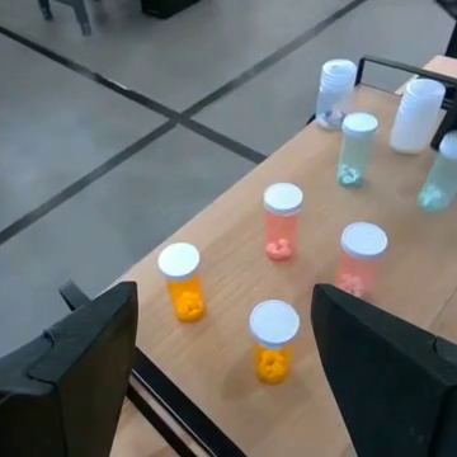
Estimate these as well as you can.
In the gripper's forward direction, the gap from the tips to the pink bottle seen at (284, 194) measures 18.1 centimeters.
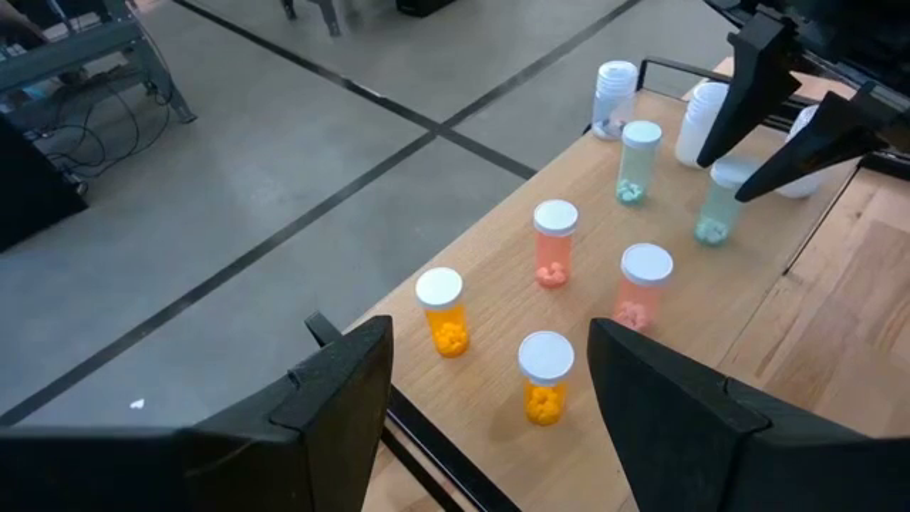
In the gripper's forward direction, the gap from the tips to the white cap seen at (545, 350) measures 10.0 centimeters.
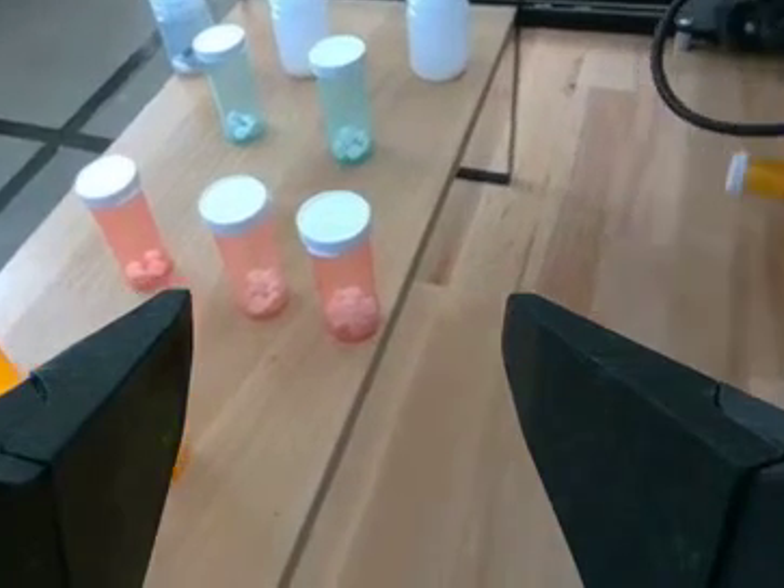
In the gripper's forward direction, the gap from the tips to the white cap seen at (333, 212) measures 13.7 centimeters.
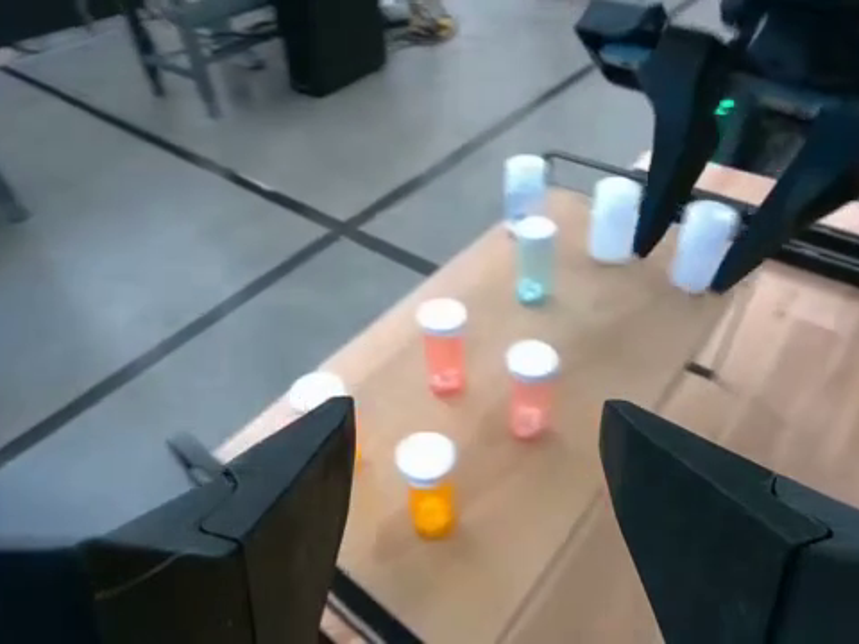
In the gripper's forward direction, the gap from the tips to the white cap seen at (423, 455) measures 13.7 centimeters.
